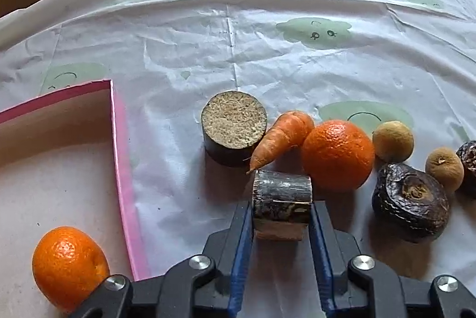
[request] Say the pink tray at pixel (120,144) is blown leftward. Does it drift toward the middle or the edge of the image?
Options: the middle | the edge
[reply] the edge
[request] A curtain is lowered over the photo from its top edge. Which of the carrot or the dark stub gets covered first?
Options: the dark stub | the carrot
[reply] the carrot
